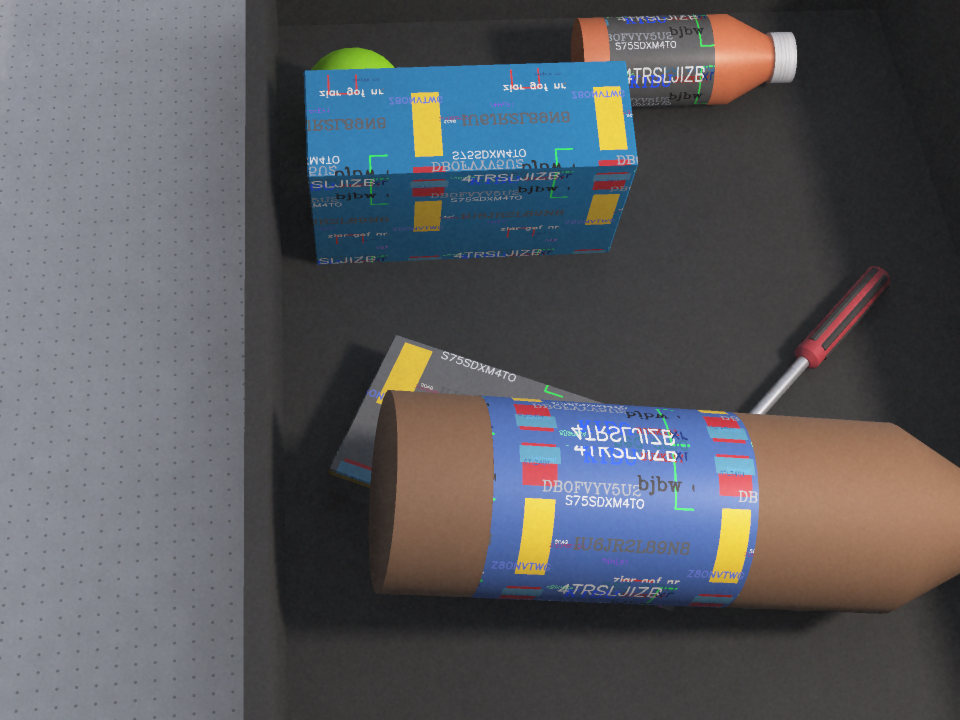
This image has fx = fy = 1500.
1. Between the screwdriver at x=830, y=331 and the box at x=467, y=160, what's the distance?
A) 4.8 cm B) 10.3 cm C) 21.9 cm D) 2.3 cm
C
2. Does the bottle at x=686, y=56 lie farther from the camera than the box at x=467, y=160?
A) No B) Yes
B
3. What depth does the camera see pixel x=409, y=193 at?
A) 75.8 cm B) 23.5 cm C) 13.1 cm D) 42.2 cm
A
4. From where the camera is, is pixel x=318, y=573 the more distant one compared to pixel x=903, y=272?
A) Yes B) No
B
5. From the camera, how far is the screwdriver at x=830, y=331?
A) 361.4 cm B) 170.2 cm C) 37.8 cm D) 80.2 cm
D
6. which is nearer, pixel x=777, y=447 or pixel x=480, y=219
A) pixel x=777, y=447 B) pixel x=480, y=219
A
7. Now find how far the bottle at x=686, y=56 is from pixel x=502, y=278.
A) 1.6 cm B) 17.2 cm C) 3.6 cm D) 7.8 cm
B
